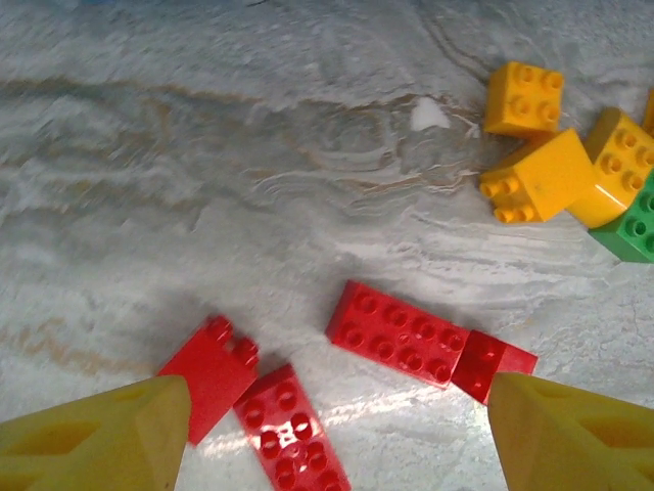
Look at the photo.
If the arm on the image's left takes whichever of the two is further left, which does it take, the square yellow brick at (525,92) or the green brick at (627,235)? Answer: The square yellow brick
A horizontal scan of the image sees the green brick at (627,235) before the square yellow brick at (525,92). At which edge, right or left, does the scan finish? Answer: Left
